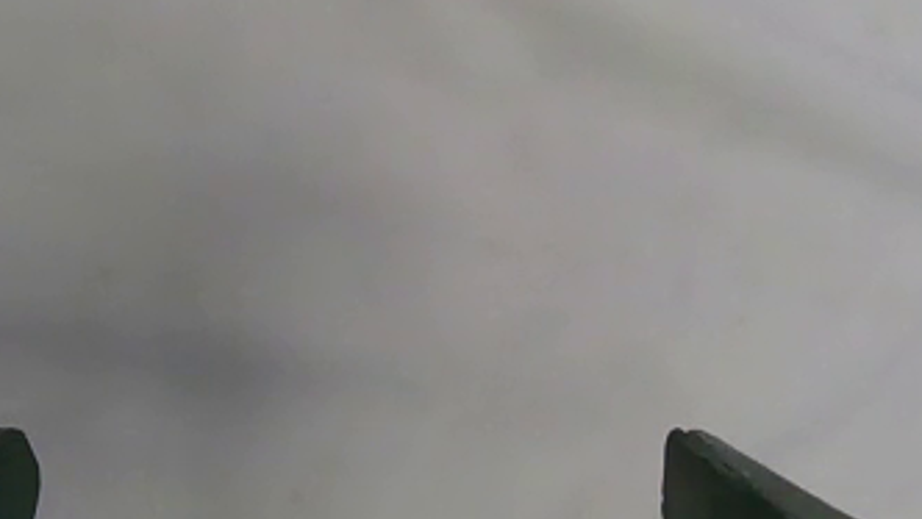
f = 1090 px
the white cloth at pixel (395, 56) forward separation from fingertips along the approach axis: 3.4 in
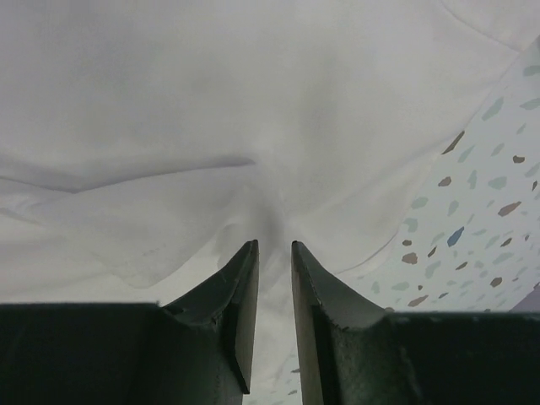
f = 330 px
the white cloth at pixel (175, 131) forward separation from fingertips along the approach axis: 2.0 in
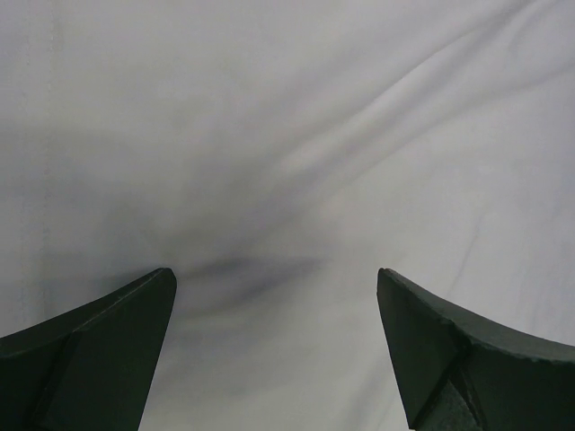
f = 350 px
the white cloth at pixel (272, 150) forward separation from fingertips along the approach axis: 2.1 in
